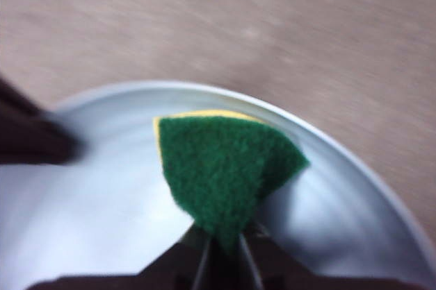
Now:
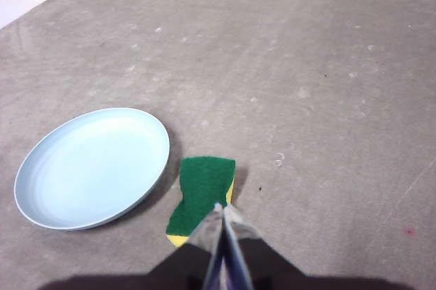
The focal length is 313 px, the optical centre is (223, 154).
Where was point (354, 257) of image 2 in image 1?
out of view
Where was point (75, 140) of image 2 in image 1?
hidden
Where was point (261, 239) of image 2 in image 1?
on the gripper
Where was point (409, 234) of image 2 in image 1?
out of view
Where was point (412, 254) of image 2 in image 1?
out of view
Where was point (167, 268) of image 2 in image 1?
on the gripper
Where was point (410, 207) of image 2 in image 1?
out of view
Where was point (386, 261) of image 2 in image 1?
out of view
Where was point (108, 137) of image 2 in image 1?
hidden
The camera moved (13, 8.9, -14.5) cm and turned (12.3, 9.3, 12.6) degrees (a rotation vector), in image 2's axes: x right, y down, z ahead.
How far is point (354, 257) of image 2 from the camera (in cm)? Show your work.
Match in image 1: out of view, so can't triangulate
Depth ≈ 30.6 cm
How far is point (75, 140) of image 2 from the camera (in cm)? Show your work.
Match in image 1: hidden, so can't triangulate
Depth ≈ 45.9 cm
